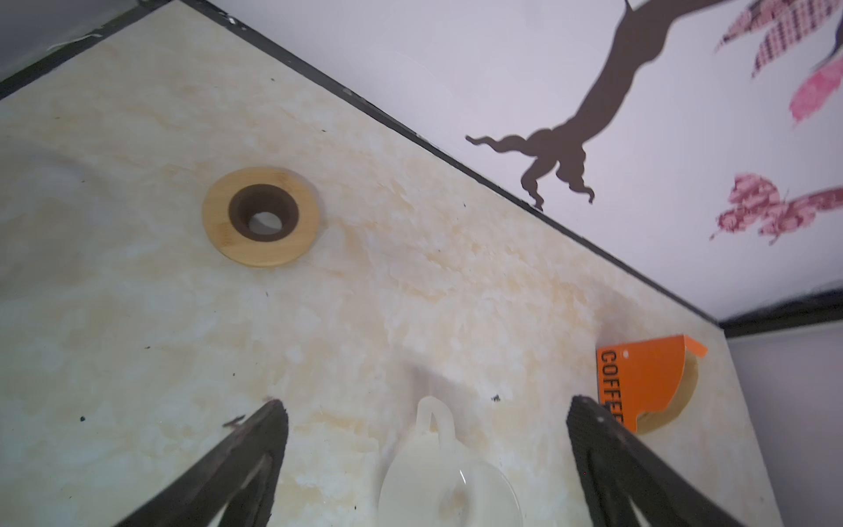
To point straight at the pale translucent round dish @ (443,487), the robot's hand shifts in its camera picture down.
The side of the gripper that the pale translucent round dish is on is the right.
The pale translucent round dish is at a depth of 28.2 centimeters.
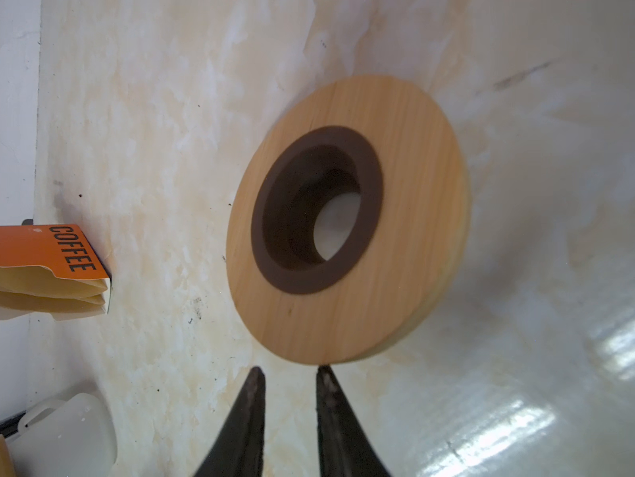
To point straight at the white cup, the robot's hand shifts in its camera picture down.
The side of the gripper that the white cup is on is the left.
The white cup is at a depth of 30.0 centimeters.
